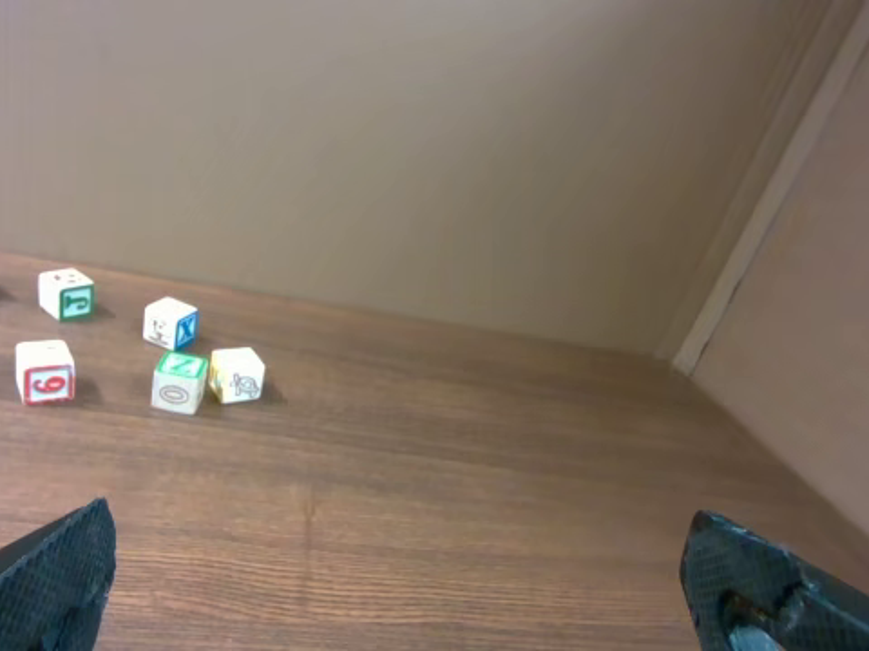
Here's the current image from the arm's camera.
**Based on the photo, is the green-faced cube near column 181, row 369 too wide to grip with fingers that open to 3 inches? Return a boolean.**
False

**Determine whether the white cube near column 238, row 367 must move left or right to become horizontally centred in the image.**
right

